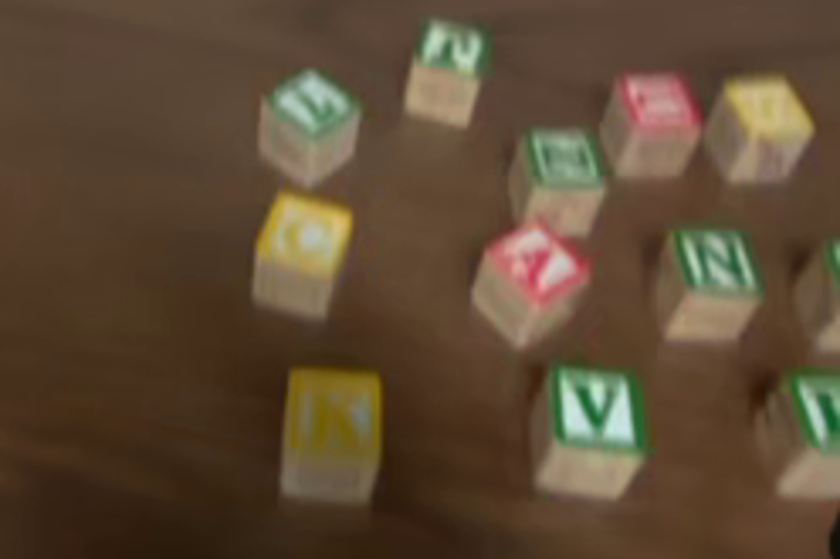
Edge to edge, the yellow block seen at x=333, y=394 spans 0.029 meters.
The width across the red-lettered cube seen at x=530, y=282 works out to 0.040 meters.
Measured from the camera, the yellow block seen at x=333, y=394 is 0.357 meters away.
Going straight from the red-lettered cube seen at x=530, y=282 to the small wooden cube seen at x=591, y=408 covers 0.051 meters.
